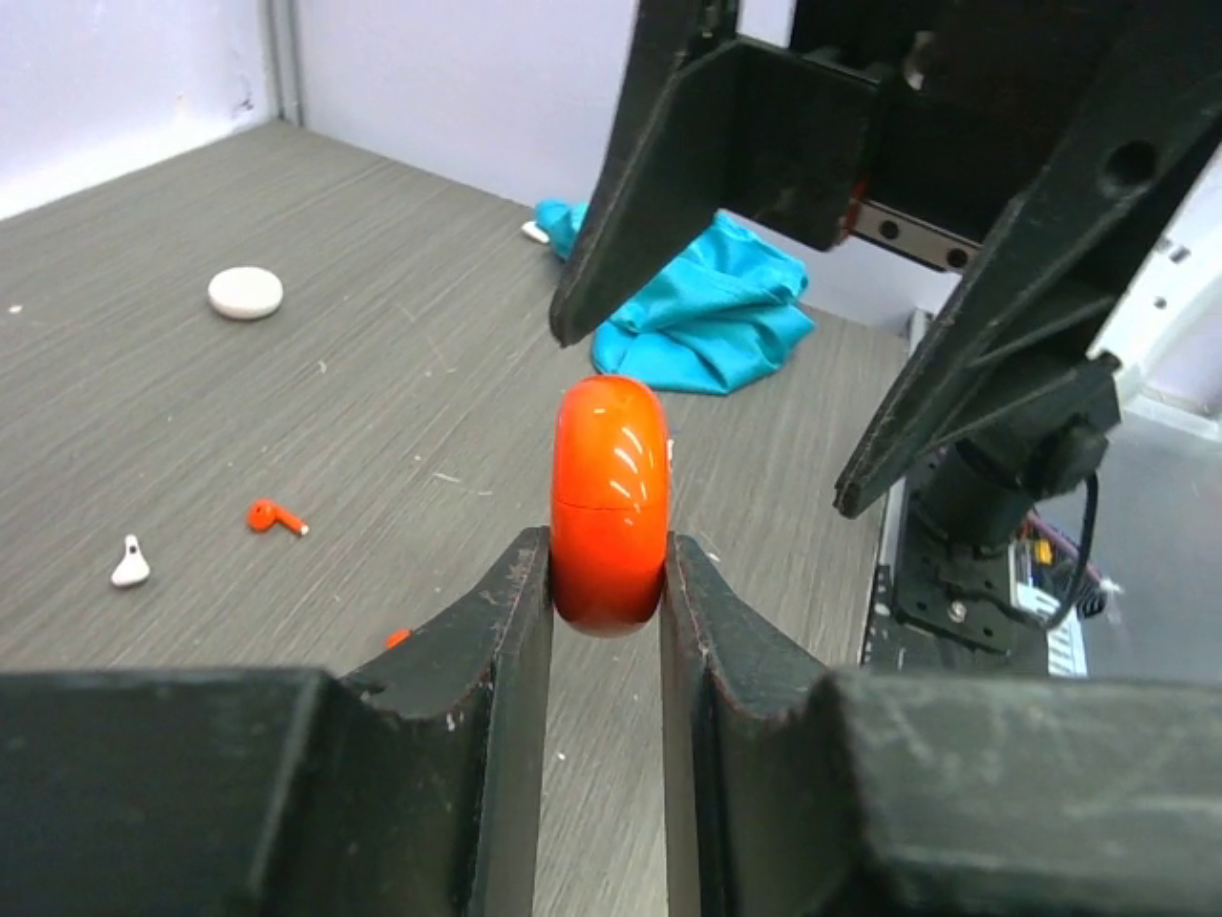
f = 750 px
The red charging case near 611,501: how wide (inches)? I'd say 0.8 inches.
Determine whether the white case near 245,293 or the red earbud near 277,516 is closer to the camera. I'd say the red earbud.
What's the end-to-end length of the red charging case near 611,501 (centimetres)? Maybe 4.5 centimetres.
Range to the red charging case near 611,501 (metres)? About 0.121 metres from the camera.
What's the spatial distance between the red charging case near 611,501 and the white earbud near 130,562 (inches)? Close to 13.6 inches.
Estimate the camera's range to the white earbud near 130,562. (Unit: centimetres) 36.7 centimetres or so.
